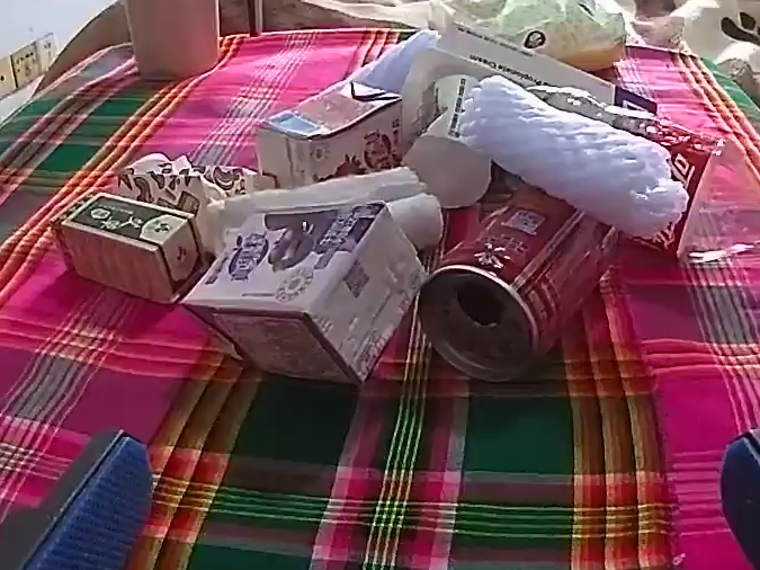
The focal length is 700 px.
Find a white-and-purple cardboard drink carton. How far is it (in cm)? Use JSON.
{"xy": [302, 292], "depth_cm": 20.5}
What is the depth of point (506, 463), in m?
0.215
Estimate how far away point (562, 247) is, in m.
0.247
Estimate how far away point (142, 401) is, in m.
0.234
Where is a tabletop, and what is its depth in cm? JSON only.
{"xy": [468, 515], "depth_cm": 19.7}
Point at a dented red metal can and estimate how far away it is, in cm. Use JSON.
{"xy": [513, 281], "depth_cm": 22.7}
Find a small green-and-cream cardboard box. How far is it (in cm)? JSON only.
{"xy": [128, 241], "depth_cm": 27.1}
